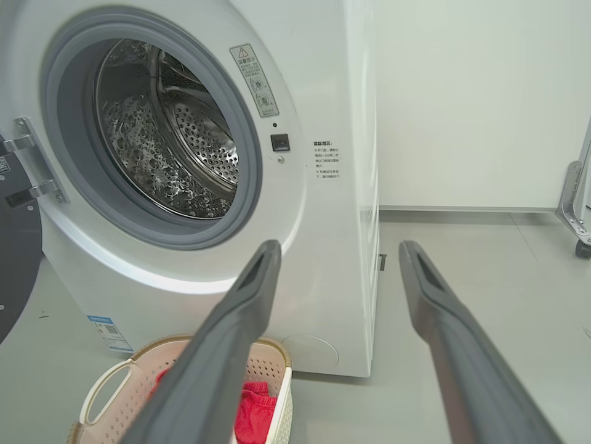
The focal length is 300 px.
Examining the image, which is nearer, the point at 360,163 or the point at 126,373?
the point at 360,163

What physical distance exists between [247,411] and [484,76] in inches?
35.11

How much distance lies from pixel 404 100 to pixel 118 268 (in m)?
0.769

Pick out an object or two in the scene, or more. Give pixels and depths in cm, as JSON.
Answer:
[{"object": "caster", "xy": [583, 246], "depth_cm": 70.9}, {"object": "red clothes", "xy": [254, 413], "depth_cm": 47.6}, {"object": "washing machine", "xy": [328, 234], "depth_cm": 38.7}, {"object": "cream basket", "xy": [119, 389], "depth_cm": 47.8}]

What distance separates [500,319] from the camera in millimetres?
611

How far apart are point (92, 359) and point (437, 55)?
1084mm

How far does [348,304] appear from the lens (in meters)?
0.442

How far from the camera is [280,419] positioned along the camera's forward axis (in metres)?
0.372

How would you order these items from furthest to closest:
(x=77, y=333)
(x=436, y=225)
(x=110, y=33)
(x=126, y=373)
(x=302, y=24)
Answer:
(x=436, y=225) → (x=77, y=333) → (x=126, y=373) → (x=110, y=33) → (x=302, y=24)

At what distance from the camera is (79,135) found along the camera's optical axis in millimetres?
467

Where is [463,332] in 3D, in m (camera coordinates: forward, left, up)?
(0.065, -0.038, -0.025)

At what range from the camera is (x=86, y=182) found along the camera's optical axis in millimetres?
477

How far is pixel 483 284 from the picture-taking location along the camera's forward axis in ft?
2.325

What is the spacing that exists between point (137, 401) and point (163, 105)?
0.593 m

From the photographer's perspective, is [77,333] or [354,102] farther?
[77,333]

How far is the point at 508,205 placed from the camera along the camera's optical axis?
0.865 meters

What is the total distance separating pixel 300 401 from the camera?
532mm

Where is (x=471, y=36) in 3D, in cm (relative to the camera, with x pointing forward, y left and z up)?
(67.5, -42.2, 44.7)
